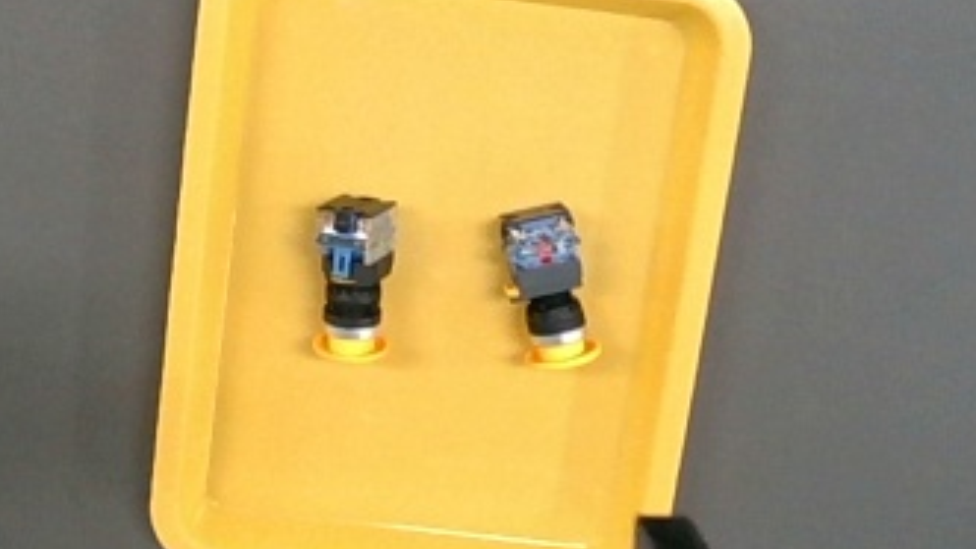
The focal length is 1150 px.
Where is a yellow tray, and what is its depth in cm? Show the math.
Pixel: (467, 84)
Opposite edges: (178, 240), (705, 303)
Size in pixels = √((705 − 178)² + (303 − 240)²) = 531 px
True size ≈ 26.3 cm
Distance = focal length × true size / size in pixels = 1150 × 26.3 / 531 = 57.0 cm
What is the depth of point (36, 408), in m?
0.60
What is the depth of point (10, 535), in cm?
61.2
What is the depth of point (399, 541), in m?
0.61
